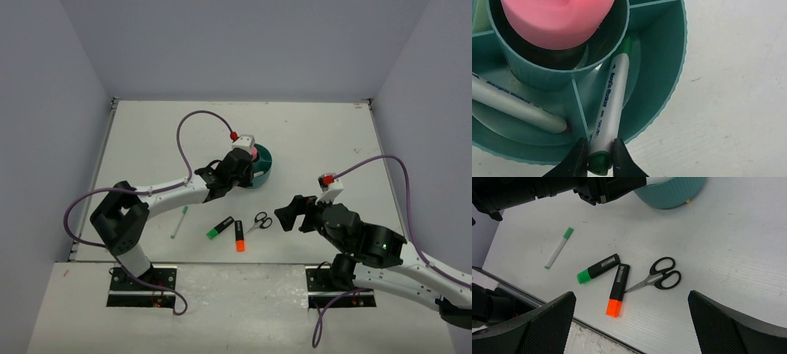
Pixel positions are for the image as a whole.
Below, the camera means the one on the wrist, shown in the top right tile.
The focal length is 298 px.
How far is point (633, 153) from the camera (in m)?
0.26
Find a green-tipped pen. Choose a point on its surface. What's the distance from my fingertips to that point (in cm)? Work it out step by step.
Where the fingertips would meet: at (598, 159), depth: about 14.8 cm
Green-tipped pen: at (608, 104), depth: about 16.4 cm
Ahead = object depth - fingertip depth = 16.4 - 14.8 = 1.6 cm
Right of the fingertips: about 0.5 cm
Down from the fingertips: about -2.8 cm
Distance = sqrt(ahead^2 + right^2 + down^2) = sqrt(1.6^2 + 0.5^2 + (-2.8)^2) = 3.3 cm
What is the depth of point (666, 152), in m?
0.27
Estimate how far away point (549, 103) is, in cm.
19.9
